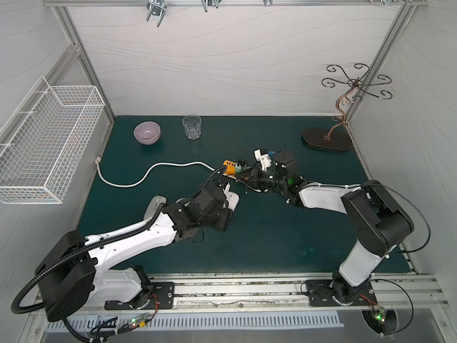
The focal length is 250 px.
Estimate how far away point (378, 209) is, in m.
0.54
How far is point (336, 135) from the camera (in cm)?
112.5
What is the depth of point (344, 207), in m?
0.53
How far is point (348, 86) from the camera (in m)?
0.91
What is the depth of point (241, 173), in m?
0.87
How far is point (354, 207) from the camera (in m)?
0.50
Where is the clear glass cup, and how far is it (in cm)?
(192, 123), 116.0 cm
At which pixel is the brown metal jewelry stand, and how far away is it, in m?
(339, 136), 1.118 m
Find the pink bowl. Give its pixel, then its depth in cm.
(147, 133), 113.0 cm
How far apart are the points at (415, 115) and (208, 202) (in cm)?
77.8
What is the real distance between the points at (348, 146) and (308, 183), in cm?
51.2
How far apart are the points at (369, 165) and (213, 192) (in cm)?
84.9
